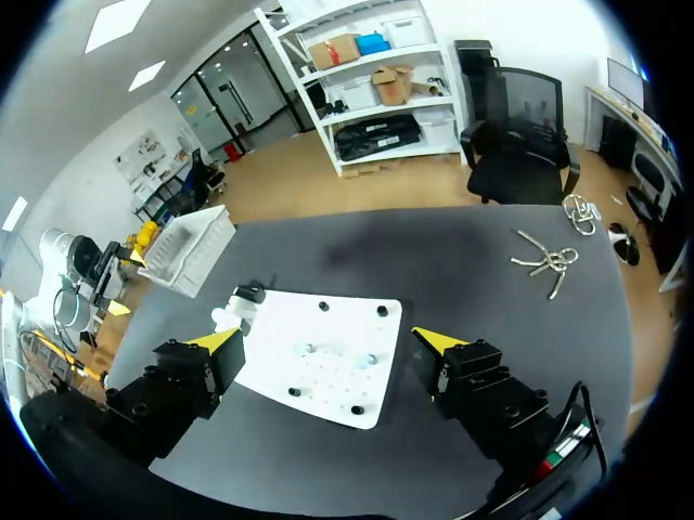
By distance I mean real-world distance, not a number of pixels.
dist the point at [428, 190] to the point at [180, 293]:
1.59 m
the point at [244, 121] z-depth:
3.76 m
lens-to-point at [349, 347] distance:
0.26 m
